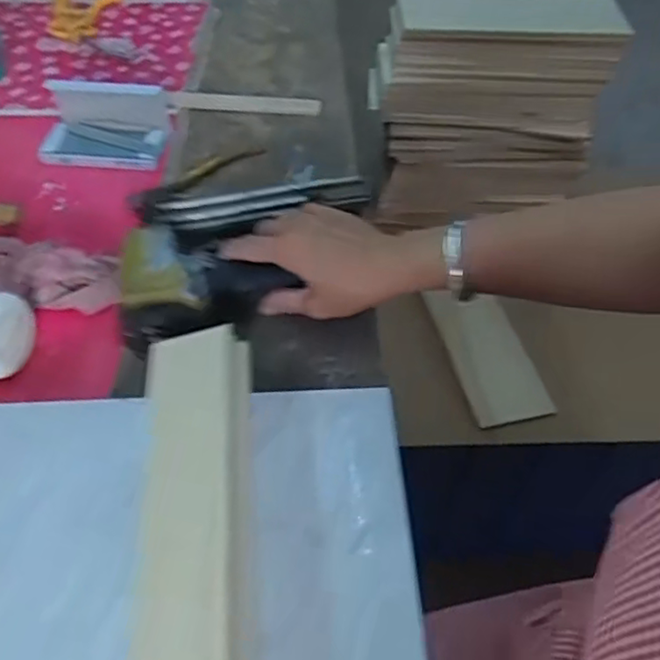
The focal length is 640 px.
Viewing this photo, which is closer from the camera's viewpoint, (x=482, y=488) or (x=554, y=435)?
(x=554, y=435)

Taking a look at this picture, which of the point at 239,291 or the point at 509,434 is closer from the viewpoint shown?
the point at 239,291

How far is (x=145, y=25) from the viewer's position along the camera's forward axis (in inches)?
33.92

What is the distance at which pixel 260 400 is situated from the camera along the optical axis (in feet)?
1.61

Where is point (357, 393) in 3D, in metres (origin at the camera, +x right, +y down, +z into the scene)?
(0.021, 0.047, 0.497)

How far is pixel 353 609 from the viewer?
1.316ft

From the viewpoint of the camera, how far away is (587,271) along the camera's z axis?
17.34 inches

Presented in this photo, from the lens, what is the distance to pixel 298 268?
0.50m

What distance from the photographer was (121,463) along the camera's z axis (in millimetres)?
442

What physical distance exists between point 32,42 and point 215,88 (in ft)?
0.97

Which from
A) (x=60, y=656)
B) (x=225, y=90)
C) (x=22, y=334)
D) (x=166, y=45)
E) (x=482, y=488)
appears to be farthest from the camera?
(x=482, y=488)

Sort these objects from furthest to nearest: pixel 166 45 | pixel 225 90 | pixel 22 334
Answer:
pixel 166 45
pixel 225 90
pixel 22 334

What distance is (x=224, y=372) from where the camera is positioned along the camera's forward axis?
467 mm

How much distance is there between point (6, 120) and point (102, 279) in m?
0.32

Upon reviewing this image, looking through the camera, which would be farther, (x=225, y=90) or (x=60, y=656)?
(x=225, y=90)

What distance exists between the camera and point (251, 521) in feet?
1.38

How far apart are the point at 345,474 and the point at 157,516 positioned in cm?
12.6

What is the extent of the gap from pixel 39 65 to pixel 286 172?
39.3 centimetres

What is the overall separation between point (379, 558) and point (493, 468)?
21.27 inches

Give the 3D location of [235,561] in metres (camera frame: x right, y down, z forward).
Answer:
(-0.057, 0.139, 0.404)

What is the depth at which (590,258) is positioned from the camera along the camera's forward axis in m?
0.44

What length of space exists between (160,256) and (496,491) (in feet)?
2.10

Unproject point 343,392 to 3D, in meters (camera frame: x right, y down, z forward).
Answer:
(0.010, 0.047, 0.498)
